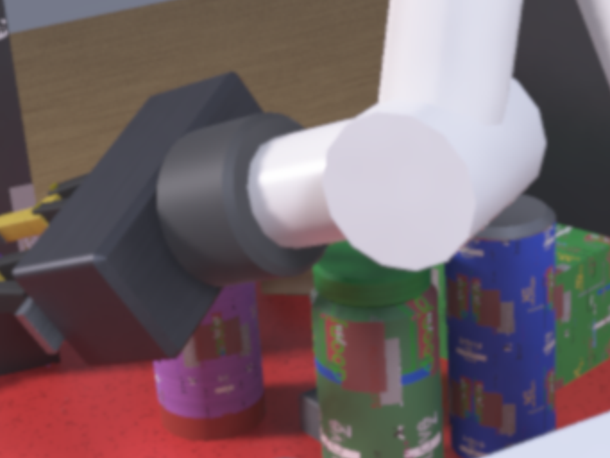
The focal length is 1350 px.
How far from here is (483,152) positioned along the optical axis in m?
0.45

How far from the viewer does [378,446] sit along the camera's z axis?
652mm

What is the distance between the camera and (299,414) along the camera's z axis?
2.424 feet

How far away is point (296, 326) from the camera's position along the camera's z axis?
864mm

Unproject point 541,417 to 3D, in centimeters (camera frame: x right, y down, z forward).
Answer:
(11.6, 9.4, 68.4)

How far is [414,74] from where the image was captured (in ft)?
1.48

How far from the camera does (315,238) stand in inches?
19.89

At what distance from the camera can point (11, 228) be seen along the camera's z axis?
657mm

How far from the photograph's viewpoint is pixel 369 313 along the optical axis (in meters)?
0.63

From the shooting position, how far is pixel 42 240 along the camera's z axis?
0.55m
